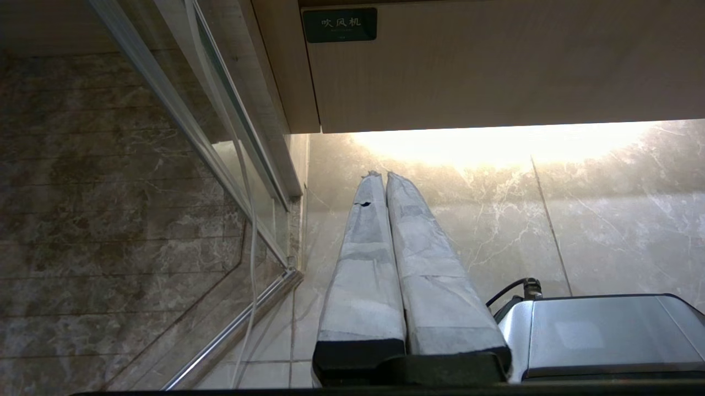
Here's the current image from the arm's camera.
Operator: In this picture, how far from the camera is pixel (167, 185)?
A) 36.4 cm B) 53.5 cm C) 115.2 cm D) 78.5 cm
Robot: D)
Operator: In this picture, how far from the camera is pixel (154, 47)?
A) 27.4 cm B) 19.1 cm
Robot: A)
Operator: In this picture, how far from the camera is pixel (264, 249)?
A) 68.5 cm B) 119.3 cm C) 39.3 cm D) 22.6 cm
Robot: A)
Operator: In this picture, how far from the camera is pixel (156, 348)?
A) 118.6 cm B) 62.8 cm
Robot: B)
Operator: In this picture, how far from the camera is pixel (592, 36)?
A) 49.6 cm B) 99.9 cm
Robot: A)
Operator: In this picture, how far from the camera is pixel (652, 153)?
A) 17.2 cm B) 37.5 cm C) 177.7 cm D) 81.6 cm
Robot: D)
